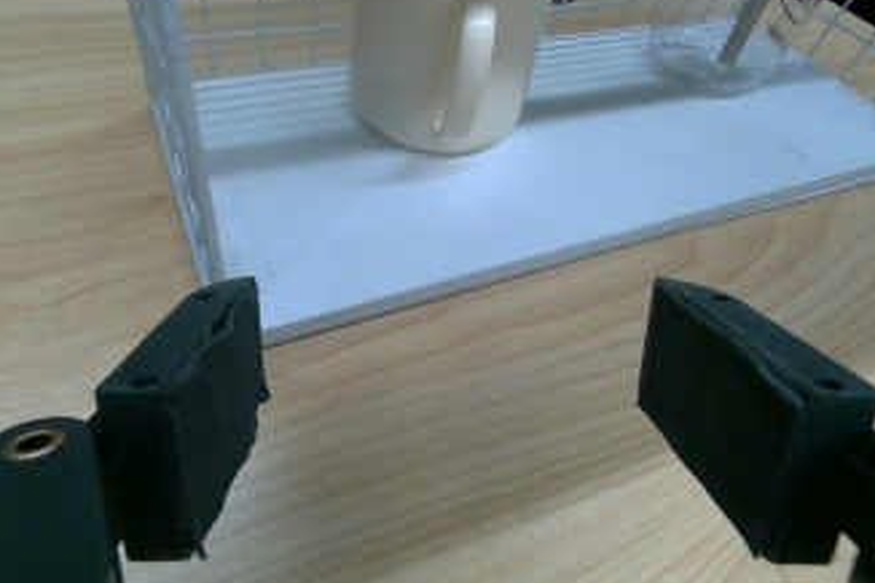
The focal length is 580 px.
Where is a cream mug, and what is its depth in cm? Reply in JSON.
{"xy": [444, 47], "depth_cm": 21.7}
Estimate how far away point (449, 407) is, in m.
0.207
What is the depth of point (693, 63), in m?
0.317
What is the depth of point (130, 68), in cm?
30.8
